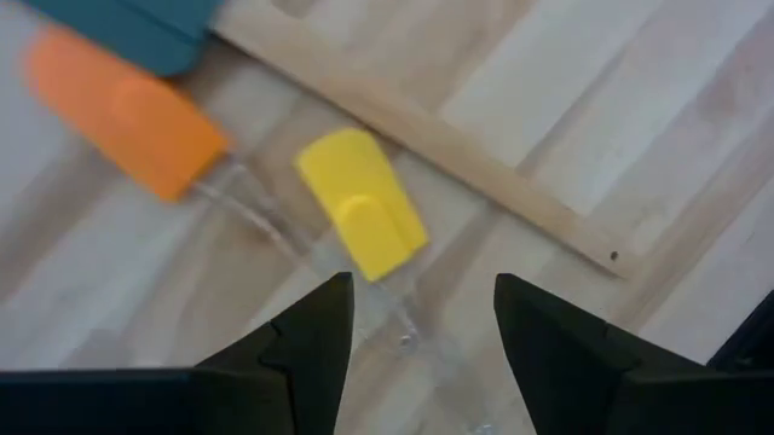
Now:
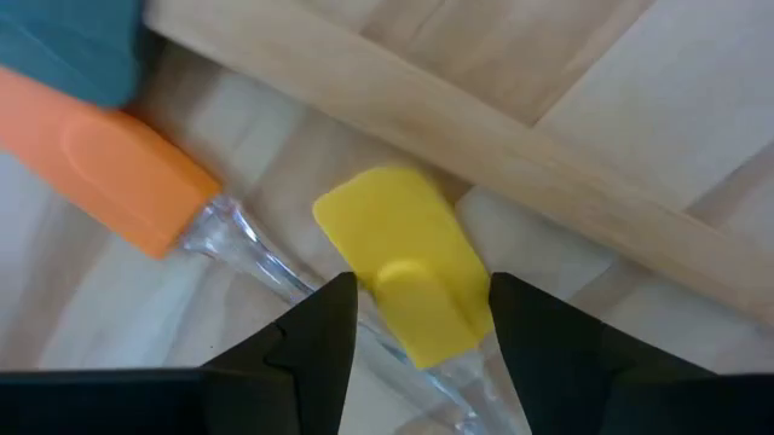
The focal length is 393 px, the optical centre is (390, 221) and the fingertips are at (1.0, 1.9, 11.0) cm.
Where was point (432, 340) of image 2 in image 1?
[379, 255]
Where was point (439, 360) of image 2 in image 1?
[384, 273]
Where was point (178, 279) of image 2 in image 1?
[174, 225]
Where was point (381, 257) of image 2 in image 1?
[346, 192]
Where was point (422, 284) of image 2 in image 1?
[374, 211]
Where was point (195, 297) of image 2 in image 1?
[184, 245]
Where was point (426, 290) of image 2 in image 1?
[377, 216]
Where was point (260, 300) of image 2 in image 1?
[244, 241]
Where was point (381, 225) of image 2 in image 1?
[346, 171]
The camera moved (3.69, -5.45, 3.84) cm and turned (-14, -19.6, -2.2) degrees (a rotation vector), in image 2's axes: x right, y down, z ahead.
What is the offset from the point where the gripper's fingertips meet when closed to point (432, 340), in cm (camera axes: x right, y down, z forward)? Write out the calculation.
Same point in image 1: (379, 255)
Lens distortion: small
Corrected for the turn = (379, 255) rotated by (14, 19.6, 2.2) degrees = (519, 159)
Shift in y = 159 - 340 = -181 px
Pixels from centre = 159 - 221 = -62 px
Depth = (focal length · move down - pixels from centre · move ahead) / shift = (393 · (-5.45) - (-62) · 3.84) / (-181) = (-2141.85 - (-238.08)) / (-181) = -1903.77 / (-181) = 10.5 cm
Right of the camera = (x - centre x) · depth / focal length = (432 - 390) · 10.5 / 393 = 1.1 cm
Down from the camera = (y - centre y) · depth / focal length = (340 - 221) · 10.5 / 393 = 3.2 cm
Offset = (right, down, depth) - fingertips = (1.1, 3.2, 10.5) - (1.0, 1.9, 11.0) = (0.1, 1.3, -0.5) cm
Would the fingertips close on that exact spot? maybe
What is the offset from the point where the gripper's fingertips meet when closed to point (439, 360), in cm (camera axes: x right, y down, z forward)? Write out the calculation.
Same point in image 1: (384, 273)
Lens distortion: small
Corrected for the turn = (384, 273) rotated by (14, 19.6, 2.2) degrees = (524, 178)
Shift in y = 178 - 360 = -182 px
Pixels from centre = 178 - 221 = -43 px
Depth = (focal length · move down - pixels from centre · move ahead) / shift = (393 · (-5.45) - (-43) · 3.84) / (-182) = (-2141.85 - (-165.12)) / (-182) = -1976.73 / (-182) = 10.9 cm
Right of the camera = (x - centre x) · depth / focal length = (439 - 390) · 10.9 / 393 = 1.4 cm
Down from the camera = (y - centre y) · depth / focal length = (360 - 221) · 10.9 / 393 = 3.9 cm
Offset = (right, down, depth) - fingertips = (1.4, 3.9, 10.9) - (1.0, 1.9, 11.0) = (0.4, 2.0, -0.1) cm
Would the fingertips close on that exact spot? no
